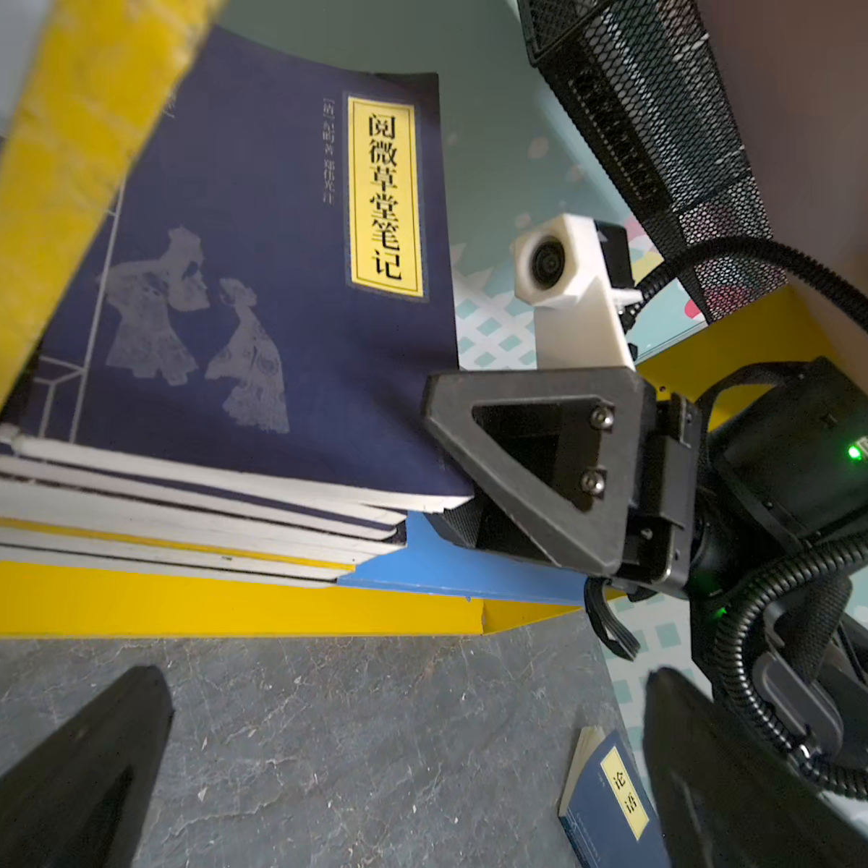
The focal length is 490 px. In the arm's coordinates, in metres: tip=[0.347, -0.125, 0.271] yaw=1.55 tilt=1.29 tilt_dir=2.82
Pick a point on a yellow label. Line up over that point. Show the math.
Yellow label: pixel (385, 209)
Where the gripper would land: (9, 797)
Gap right in the picture ≈ -0.004 m
Gap up in the picture ≈ 0.172 m
Picture right, in the arm's axes = (cos(yaw), sin(yaw)) = (cos(1.55), sin(1.55)) = (0.021, 1.000)
Picture up, in the arm's axes = (-sin(yaw), cos(yaw)) = (-1.000, 0.021)
Move = gap right × picture right + gap up × picture up = -0.004 × (0.021, 1.000) + 0.172 × (-1.000, 0.021) = (-0.172, 0.000) m
Target = tip + move = (0.347, -0.125) + (-0.172, 0.000) = (0.175, -0.125) m
Distance to move = √((-0.172)² + 0.000²) = 0.172 m
Lined up already (within 0.02 m)? 0.172 ≥ 0.02, so no
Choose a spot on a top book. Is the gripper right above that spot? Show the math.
Top book: pixel (250, 333)
Where the gripper would land: (9, 797)
Gap right in the picture ≈ -0.035 m, ignoring height (the point only appears right of the landing spot because of the viewpoint)
Gap up in the picture ≈ 0.096 m
Picture right, in the arm's axes = (cos(yaw), sin(yaw)) = (cos(1.55), sin(1.55)) = (0.021, 1.000)
Picture up, in the arm's axes = (-sin(yaw), cos(yaw)) = (-1.000, 0.021)
Move = gap right × picture right + gap up × picture up = -0.035 × (0.021, 1.000) + 0.096 × (-1.000, 0.021) = (-0.097, -0.033) m
Target = tip + move = (0.347, -0.125) + (-0.097, -0.033) = (0.250, -0.158) m
Distance to move = √((-0.097)² + (-0.033)²) = 0.102 m
Lined up (within 0.02 m)? 0.102 ≥ 0.02, so no
